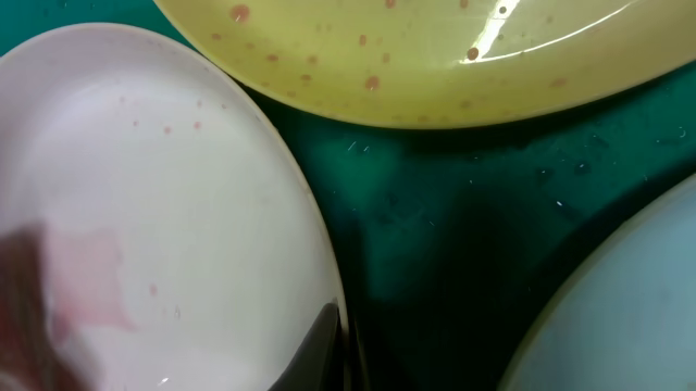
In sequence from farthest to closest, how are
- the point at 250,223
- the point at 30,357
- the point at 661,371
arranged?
1. the point at 30,357
2. the point at 250,223
3. the point at 661,371

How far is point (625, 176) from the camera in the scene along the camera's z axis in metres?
0.085

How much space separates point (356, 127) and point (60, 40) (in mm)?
112

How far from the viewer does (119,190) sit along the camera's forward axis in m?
0.130

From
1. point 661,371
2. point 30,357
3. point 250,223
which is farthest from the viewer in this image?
point 30,357

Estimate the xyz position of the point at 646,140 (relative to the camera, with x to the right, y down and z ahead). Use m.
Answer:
(0.073, -0.013, 0.084)

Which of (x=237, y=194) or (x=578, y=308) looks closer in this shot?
(x=578, y=308)

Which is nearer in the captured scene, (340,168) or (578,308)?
(578,308)

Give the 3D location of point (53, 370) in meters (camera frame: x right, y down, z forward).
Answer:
(-0.119, 0.072, 0.143)

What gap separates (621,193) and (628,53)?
0.109 ft

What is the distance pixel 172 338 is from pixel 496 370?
4.17 inches

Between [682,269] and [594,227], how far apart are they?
0.71 inches

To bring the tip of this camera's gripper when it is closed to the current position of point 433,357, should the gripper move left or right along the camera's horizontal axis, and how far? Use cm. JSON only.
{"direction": "right", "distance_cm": 2.5}

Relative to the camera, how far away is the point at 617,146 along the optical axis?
0.282ft

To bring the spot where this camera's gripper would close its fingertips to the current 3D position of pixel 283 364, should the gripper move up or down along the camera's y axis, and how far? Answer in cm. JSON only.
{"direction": "down", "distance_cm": 2.0}

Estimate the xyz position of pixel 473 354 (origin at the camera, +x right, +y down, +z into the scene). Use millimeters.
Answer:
(35, 44, 96)

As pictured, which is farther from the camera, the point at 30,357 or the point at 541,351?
the point at 30,357

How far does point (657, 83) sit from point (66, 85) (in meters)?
0.187

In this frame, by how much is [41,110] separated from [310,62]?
0.116 meters

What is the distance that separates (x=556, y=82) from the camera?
0.087 metres

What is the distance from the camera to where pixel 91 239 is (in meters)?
0.135

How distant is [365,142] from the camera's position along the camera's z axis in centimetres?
10.6

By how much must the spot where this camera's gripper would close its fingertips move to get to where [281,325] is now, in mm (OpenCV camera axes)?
(-20, 7, 16)

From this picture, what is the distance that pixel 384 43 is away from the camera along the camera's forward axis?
0.099m

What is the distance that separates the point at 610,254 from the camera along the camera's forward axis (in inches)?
3.28

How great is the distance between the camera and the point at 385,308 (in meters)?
0.103

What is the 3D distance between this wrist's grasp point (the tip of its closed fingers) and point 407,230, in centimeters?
3.1
